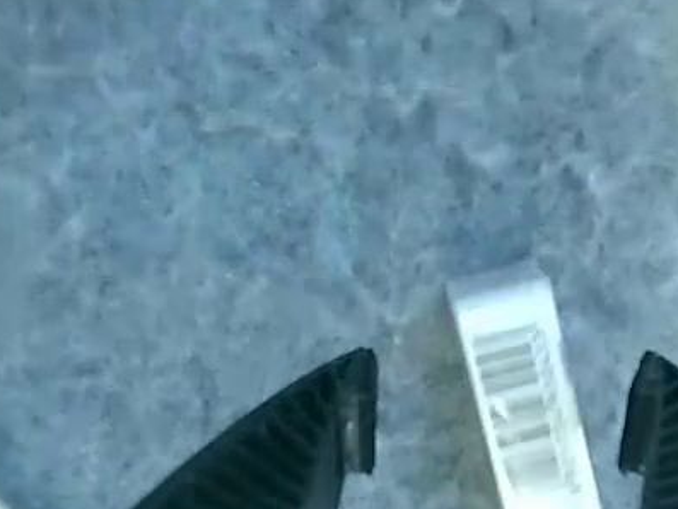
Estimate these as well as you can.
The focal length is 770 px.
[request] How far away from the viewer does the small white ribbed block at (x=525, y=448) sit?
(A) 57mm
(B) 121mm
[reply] B
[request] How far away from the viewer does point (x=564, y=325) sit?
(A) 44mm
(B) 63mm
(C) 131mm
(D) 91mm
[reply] C
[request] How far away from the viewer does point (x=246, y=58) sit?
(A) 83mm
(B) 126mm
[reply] B
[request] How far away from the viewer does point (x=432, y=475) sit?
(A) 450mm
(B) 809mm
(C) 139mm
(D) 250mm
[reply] C
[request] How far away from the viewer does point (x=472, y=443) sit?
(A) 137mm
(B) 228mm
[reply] A
